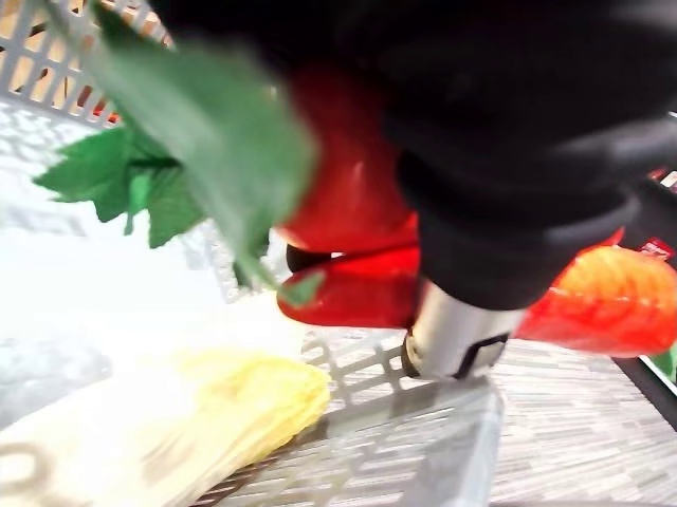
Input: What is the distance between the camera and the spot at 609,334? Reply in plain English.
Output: In this image, the depth of the spot at 609,334 is roughly 11 cm.
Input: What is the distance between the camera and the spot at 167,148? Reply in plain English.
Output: In this image, the depth of the spot at 167,148 is roughly 8 cm.
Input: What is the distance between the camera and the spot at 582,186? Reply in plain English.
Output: In this image, the depth of the spot at 582,186 is roughly 5 cm.
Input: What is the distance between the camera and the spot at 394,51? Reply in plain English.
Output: In this image, the depth of the spot at 394,51 is roughly 5 cm.
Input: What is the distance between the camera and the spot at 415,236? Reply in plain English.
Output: In this image, the depth of the spot at 415,236 is roughly 9 cm.
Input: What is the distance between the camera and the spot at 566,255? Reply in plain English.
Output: In this image, the depth of the spot at 566,255 is roughly 6 cm.
